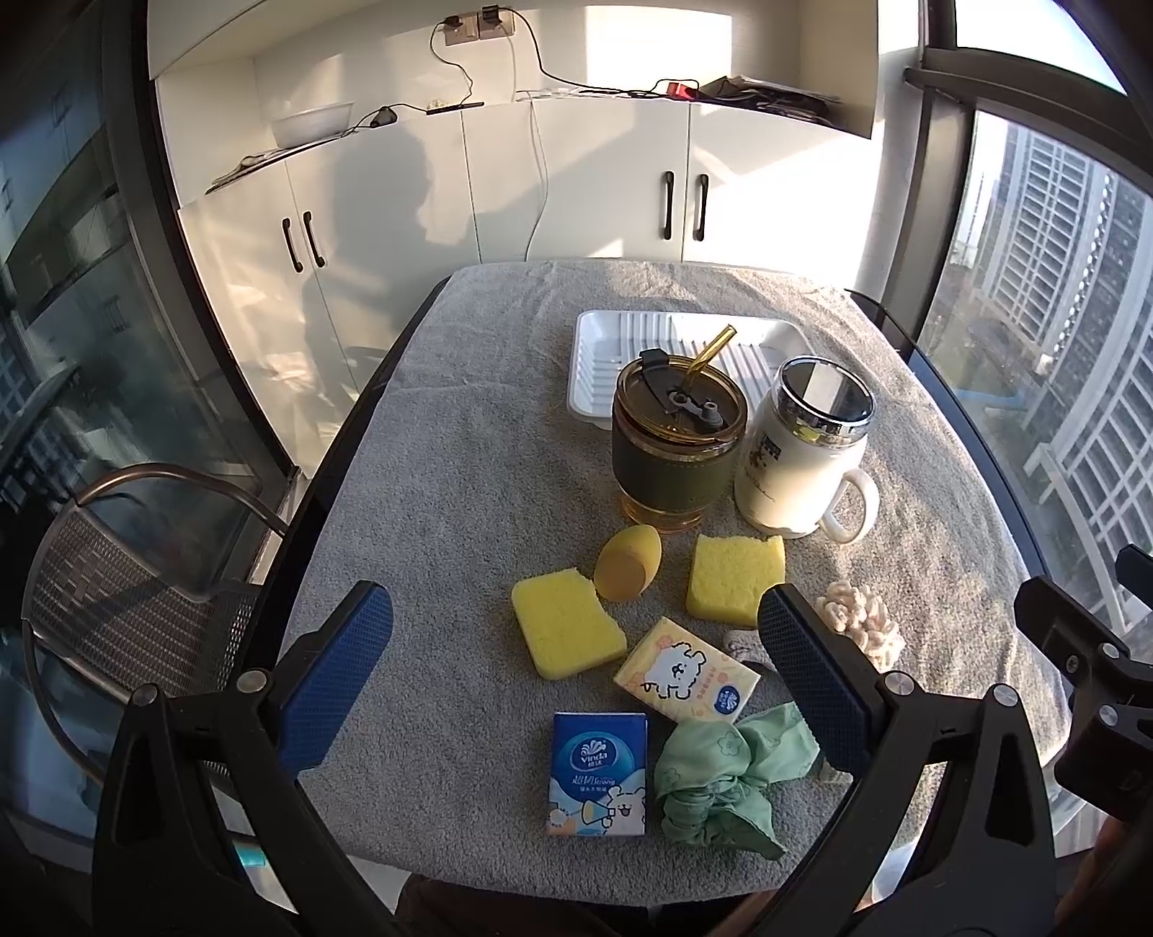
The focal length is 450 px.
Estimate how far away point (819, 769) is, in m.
0.196
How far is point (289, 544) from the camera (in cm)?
33.6
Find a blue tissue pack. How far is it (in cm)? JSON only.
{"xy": [598, 749], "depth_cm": 20.2}
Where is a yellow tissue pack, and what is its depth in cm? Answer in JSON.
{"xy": [670, 672], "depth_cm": 23.2}
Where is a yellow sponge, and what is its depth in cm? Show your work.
Pixel: (570, 636)
Edges: (523, 636), (601, 607)
Size in pixels = sqrt((601 - 523)^2 + (636 - 607)^2) = 83 px
Physical size: about 5.1 cm
Distance from the camera = focal length * physical size / size in pixels = 450 * 5.1 / 83 = 27.7 cm
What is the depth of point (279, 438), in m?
1.182
